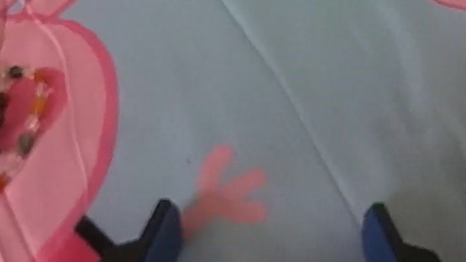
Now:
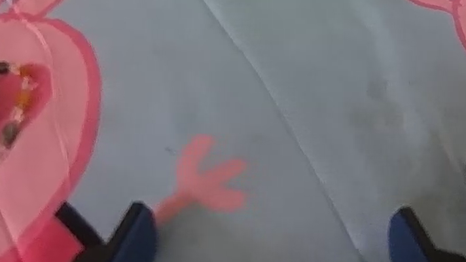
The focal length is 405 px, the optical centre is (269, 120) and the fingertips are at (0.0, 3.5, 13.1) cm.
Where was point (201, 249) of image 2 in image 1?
out of view
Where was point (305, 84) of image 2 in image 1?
[327, 90]
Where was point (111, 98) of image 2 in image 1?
[129, 105]
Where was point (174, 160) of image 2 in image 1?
[194, 171]
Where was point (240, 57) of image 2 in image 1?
[259, 62]
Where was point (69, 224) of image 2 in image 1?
[89, 239]
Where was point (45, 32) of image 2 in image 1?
[59, 34]
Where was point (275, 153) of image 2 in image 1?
[296, 164]
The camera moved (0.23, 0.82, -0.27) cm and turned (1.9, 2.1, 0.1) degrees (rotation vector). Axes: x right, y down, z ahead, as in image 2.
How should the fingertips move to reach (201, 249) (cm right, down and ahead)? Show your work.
Match in image 1: out of view, so can't triangulate
Depth ≈ 11.5 cm
Right of the camera ≈ -2.0 cm
Down from the camera ≈ 3.9 cm
From the fingertips = (right, down, depth) − fingertips = (-2.0, 3.9, 11.5) − (0.0, 3.5, 13.1) = (-2.0, 0.4, -1.6) cm
Between the fingers? maybe
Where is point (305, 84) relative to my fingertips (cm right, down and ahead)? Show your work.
Match in image 1: (327, 90)
Lens distortion: small
Without the rotation = (327, 90) rotated by (-1.9, -2.1, -0.1) degrees = (312, 103)
Disparity in y = 103 − 84 = 19 px
Pixels from centre = 103 − 120 = -17 px
Depth = (focal length × move down − pixels from centre × move ahead) ÷ disparity = (405 × 0.82 − (-17) × (-0.27)) ÷ 19 = (332.1 − 4.59) ÷ 19 = 327.51 ÷ 19 = 17.2 cm
Right of the camera = (x − centre x) × depth ÷ focal length = (305 − 269) × 17.2 ÷ 405 = 1.5 cm
Down from the camera = (y − centre y) × depth ÷ focal length = (84 − 120) × 17.2 ÷ 405 = -1.5 cm
From the fingertips = (right, down, depth) − fingertips = (1.5, -1.5, 17.2) − (0.0, 3.5, 13.1) = (1.5, -5.0, 4.1) cm
Between the fingers? no
